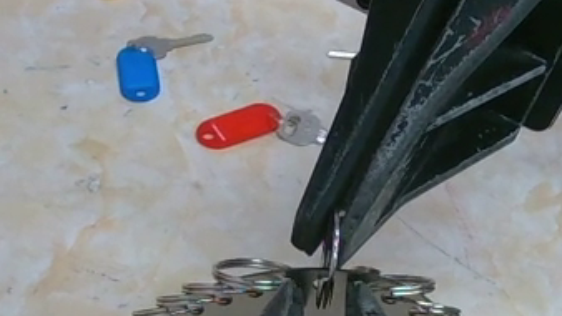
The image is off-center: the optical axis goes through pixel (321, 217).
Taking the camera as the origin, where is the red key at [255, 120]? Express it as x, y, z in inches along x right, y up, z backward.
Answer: (-1.4, 2.1, -14.1)
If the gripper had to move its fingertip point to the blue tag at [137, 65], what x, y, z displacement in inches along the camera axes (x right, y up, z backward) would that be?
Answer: (-4.2, 4.2, -8.9)
